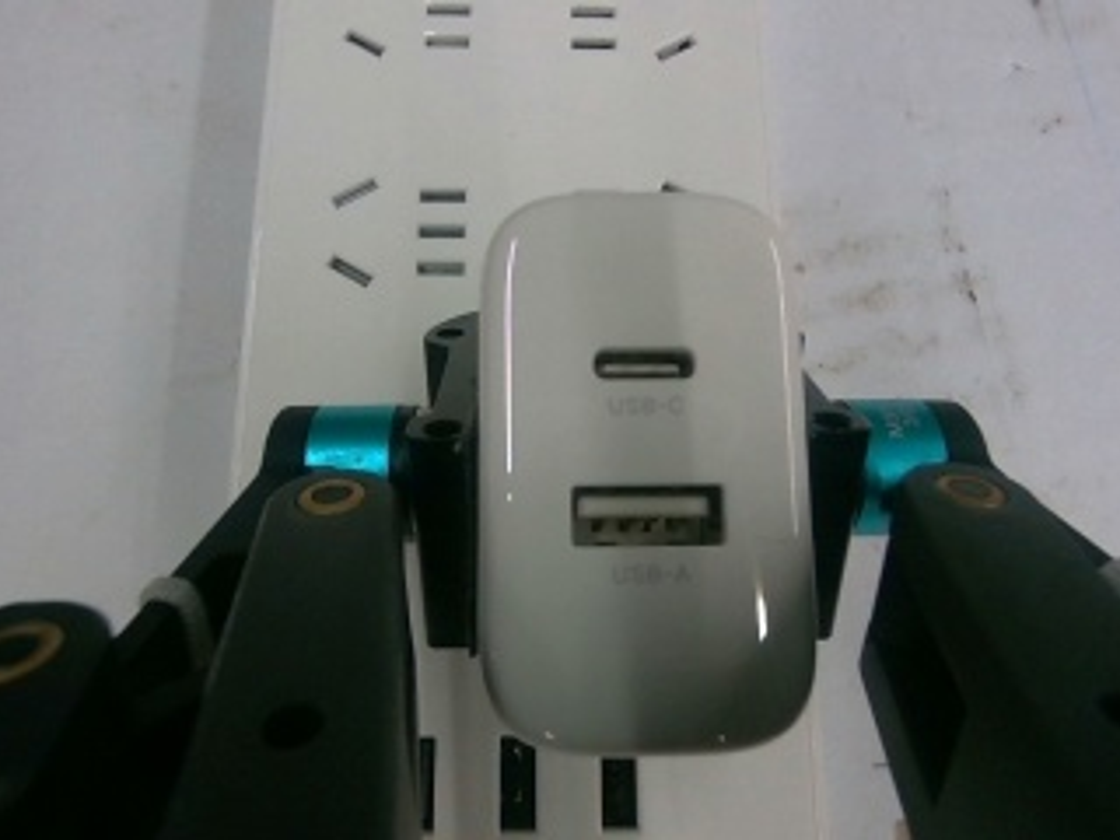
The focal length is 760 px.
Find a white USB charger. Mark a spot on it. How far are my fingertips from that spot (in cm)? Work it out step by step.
Where the fingertips would meet: pixel (605, 463), depth ≈ 11.2 cm
White USB charger: pixel (652, 474), depth ≈ 7.2 cm
Forward = object depth - fingertip depth = 7.2 - 11.2 = -4.0 cm
Right of the fingertips ≈ 0.1 cm
Down from the fingertips ≈ -0.1 cm
Straight-line distance = √(forward² + right² + down²) = √((-4.0)² + 0.1² + (-0.1)²) = 4.0 cm
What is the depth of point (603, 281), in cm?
7.6
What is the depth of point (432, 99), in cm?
12.8
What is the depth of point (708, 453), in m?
0.07
